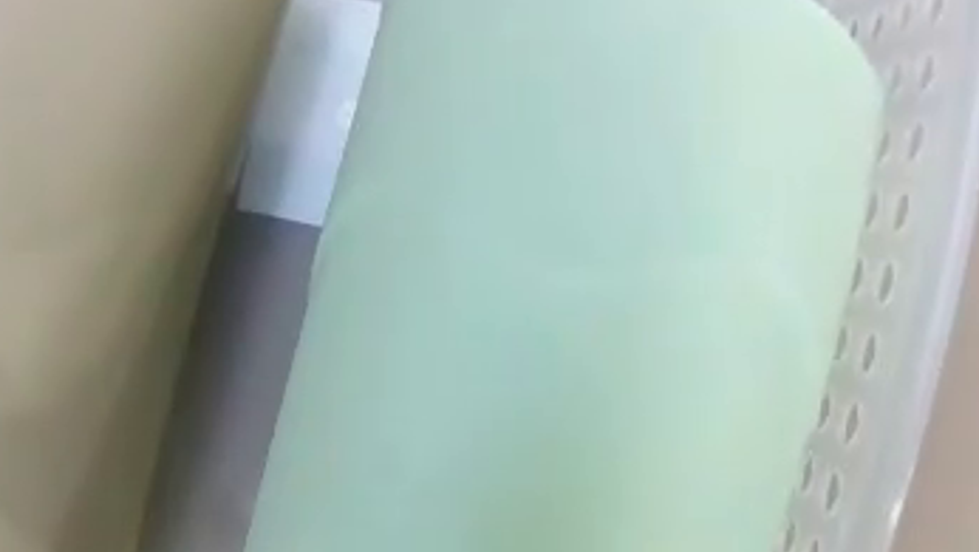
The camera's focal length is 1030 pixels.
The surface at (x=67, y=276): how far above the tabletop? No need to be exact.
Roughly 3 inches
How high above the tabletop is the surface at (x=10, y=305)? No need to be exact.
Roughly 3 inches
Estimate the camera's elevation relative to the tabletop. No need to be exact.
Roughly 9 inches
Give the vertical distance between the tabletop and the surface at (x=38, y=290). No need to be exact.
Roughly 3 inches
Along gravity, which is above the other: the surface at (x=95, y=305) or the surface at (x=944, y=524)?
The surface at (x=95, y=305)
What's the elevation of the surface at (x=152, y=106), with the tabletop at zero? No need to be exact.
Roughly 3 inches
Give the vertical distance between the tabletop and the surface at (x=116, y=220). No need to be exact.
Roughly 3 inches
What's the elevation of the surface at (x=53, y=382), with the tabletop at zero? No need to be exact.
Roughly 3 inches
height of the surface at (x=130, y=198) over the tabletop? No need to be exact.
Roughly 3 inches
